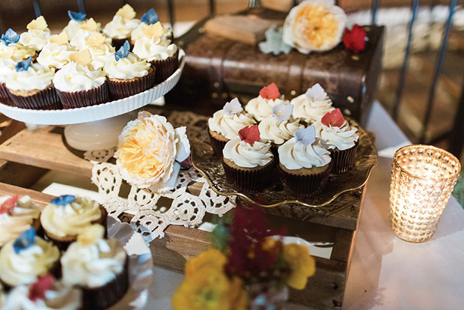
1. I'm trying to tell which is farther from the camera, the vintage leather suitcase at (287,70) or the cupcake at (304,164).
the vintage leather suitcase
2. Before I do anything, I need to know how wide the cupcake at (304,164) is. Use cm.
5.9cm
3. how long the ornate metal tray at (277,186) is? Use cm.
20.8cm
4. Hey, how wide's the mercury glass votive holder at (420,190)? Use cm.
7.1cm
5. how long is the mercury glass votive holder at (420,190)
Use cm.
11.5cm
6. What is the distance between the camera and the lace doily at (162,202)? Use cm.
80.8cm
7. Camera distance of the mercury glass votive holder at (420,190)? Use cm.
70.9cm
